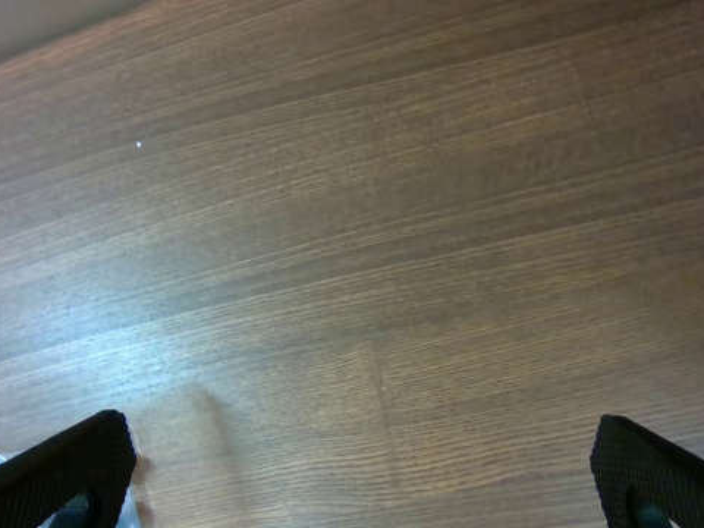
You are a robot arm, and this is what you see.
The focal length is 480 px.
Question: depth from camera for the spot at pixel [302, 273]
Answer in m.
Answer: 0.319 m.

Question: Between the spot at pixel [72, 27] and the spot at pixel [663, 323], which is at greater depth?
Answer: The spot at pixel [72, 27].

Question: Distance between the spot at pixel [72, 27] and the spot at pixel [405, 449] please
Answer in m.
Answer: 0.394 m.

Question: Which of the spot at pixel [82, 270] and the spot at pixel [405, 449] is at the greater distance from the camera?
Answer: The spot at pixel [82, 270].

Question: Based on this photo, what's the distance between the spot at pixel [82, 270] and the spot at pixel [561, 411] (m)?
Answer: 0.339 m.

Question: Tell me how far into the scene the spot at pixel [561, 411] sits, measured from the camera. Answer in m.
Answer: 0.281 m.

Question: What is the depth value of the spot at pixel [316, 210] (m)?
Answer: 0.321 m.

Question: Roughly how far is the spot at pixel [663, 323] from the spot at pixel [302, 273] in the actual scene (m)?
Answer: 0.223 m.

